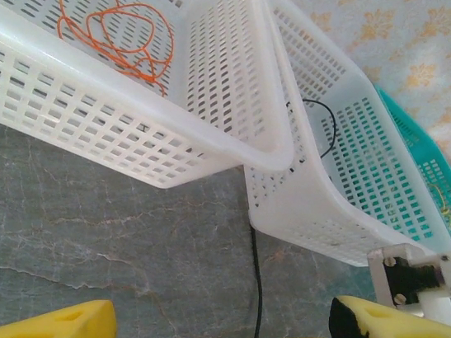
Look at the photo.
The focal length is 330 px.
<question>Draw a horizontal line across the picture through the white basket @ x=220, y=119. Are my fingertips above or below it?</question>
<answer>below</answer>
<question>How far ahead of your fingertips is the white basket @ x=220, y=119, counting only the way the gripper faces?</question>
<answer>8.0 in</answer>
